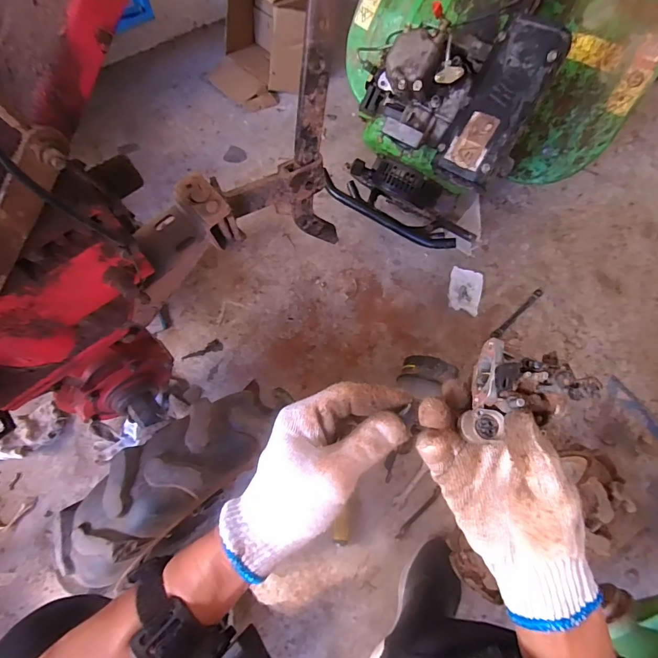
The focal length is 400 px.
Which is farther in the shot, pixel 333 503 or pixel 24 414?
pixel 24 414

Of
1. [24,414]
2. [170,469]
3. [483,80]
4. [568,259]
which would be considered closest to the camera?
[170,469]

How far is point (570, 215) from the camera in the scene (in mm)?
1186

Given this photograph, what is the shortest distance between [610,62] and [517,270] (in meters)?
0.469

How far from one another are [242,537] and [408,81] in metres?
0.687

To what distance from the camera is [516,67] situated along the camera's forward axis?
60.1 cm

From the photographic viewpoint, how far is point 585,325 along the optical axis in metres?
1.035

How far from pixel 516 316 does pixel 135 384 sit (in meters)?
0.893

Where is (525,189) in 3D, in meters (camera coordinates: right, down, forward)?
(0.584, -0.415, 1.175)

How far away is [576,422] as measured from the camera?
0.937 metres

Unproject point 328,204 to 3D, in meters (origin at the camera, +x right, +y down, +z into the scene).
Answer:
(-0.002, -0.341, 1.077)

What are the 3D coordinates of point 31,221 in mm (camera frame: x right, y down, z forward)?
(-255, -92, 339)

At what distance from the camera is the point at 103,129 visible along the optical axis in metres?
1.138

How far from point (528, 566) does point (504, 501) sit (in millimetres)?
43

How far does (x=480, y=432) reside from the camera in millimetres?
284

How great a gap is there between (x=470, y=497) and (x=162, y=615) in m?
0.231

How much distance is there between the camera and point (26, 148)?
30.3cm

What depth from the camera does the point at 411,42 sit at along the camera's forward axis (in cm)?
63.3

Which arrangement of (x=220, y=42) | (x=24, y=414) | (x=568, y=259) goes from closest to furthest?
1. (x=24, y=414)
2. (x=568, y=259)
3. (x=220, y=42)

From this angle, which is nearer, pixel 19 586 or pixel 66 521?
pixel 66 521

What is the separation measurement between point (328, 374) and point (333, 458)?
0.638m

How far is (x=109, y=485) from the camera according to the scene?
0.452 m
